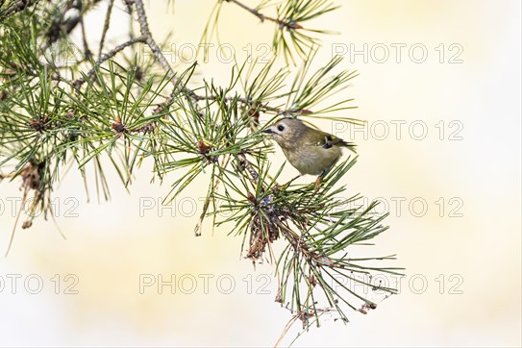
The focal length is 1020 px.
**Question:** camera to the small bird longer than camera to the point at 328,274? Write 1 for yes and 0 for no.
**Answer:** 1

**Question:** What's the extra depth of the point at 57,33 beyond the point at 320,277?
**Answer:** Relative to the camera, the point at 57,33 is deeper than the point at 320,277 by 25 cm.

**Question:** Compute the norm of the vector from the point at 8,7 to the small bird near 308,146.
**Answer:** The Euclidean distance from the point at 8,7 to the small bird near 308,146 measures 29 cm.

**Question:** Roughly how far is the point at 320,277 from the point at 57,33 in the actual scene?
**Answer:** The Euclidean distance from the point at 320,277 to the point at 57,33 measures 39 cm.

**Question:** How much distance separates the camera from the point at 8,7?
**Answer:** The distance between the lens and the point at 8,7 is 78 cm.

